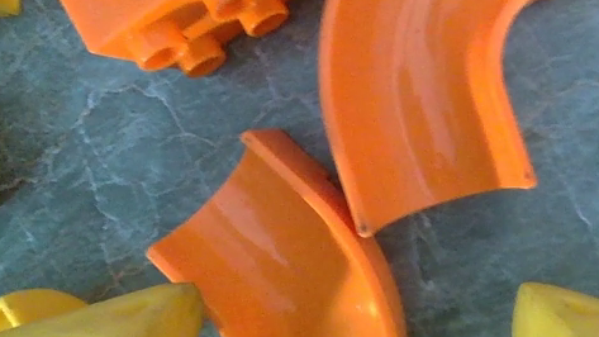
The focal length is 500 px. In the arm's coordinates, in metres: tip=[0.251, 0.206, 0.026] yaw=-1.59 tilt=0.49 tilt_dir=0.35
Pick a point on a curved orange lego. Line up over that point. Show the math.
Curved orange lego: at (298, 293)
Where the gripper would land: (357, 307)
Error right in the picture ≈ -0.012 m
Error up in the picture ≈ 0.002 m
Picture right, in the arm's axes = (cos(yaw), sin(yaw)) = (cos(-1.59), sin(-1.59)) = (-0.019, -1.000)
Picture up, in the arm's axes = (-sin(yaw), cos(yaw)) = (1.000, -0.019)
Move = error right · picture right + error up · picture up = -0.012 · (-0.019, -1.000) + 0.002 · (1.000, -0.019) = (0.002, 0.012) m
New position = tip + move = (0.251, 0.206) + (0.002, 0.012) = (0.253, 0.218) m
Length of the move = √(0.002² + 0.012²) = 0.012 m
Lined up before the move (within 0.02 m)? 0.012 < 0.02, so yes
